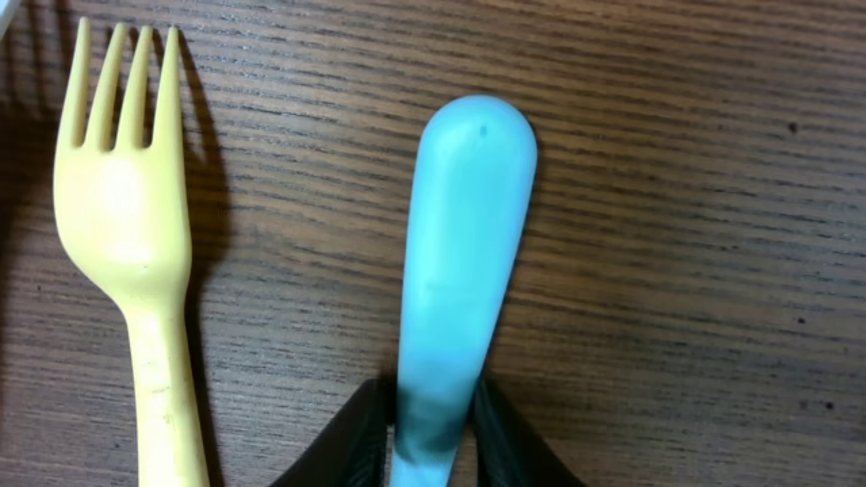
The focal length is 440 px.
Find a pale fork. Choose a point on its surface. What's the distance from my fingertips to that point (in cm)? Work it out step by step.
Where the fingertips would meet: pixel (428, 400), depth: about 9.5 cm
Pale fork: pixel (122, 217), depth: about 8.5 cm
Ahead = object depth - fingertip depth = 8.5 - 9.5 = -1.0 cm
Right of the fingertips: about -6.0 cm
Down from the fingertips: about -3.9 cm
Distance = sqrt(ahead^2 + right^2 + down^2) = sqrt((-1.0)^2 + (-6.0)^2 + (-3.9)^2) = 7.2 cm
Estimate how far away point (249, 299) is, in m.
0.10
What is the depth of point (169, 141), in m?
0.09
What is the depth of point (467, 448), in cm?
10.0
